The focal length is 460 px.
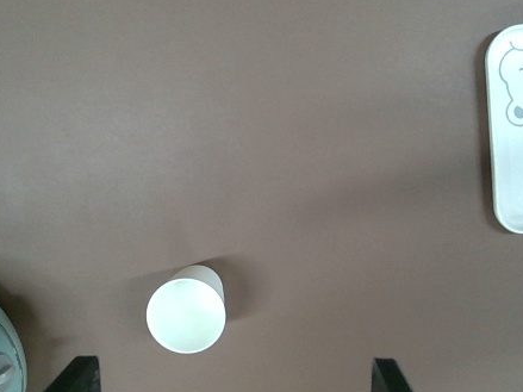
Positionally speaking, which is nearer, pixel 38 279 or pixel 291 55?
pixel 291 55

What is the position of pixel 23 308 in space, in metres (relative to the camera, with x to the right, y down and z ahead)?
(-0.277, 0.130, 0.532)

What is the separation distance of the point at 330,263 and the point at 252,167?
141 millimetres

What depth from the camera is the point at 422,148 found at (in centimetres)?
50.3

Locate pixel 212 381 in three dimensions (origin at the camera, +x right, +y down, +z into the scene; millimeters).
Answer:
(-58, 220, 542)

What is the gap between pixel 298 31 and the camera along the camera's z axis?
0.487 metres

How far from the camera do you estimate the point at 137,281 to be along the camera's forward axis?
52.7cm

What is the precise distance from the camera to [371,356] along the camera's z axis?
536mm

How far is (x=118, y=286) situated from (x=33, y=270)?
3.87 inches

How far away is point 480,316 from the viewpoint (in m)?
0.528

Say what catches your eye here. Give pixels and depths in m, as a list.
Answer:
- cup (186, 315): 0.446 m

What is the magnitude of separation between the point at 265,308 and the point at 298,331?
4.8 cm

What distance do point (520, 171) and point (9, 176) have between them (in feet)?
1.852

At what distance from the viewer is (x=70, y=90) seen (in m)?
0.497

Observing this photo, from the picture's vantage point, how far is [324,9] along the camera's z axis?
1.587ft

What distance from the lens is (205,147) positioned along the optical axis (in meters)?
0.505

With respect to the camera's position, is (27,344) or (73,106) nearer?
(73,106)
